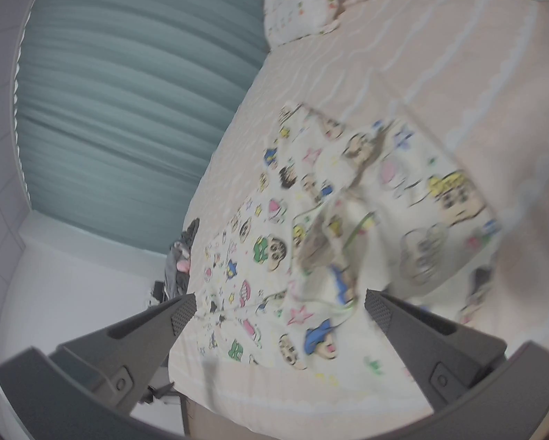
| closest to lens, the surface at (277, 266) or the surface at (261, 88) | the surface at (277, 266) |
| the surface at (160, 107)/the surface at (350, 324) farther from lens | the surface at (160, 107) |
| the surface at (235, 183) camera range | 56.3 cm |
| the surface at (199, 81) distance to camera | 109.3 cm |
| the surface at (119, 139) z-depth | 122.1 cm |
